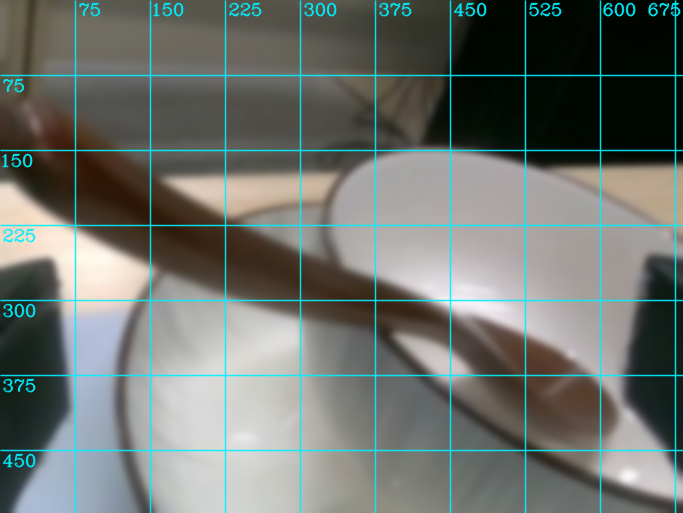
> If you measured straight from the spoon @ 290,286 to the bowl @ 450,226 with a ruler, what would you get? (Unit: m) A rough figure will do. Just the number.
0.1
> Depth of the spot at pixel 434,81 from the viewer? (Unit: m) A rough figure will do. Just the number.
1.9
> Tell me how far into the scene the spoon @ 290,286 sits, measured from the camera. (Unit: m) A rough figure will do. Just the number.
0.1
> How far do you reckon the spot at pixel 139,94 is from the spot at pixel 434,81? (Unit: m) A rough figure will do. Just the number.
0.8
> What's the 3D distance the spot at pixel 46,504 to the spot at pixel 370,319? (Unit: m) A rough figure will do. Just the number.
0.1
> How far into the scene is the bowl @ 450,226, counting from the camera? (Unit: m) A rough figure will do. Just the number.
0.2
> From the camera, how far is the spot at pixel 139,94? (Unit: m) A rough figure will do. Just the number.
1.7
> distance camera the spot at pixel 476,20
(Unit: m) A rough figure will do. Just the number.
1.3
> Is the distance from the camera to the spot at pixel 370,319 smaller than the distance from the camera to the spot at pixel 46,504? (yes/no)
Yes.
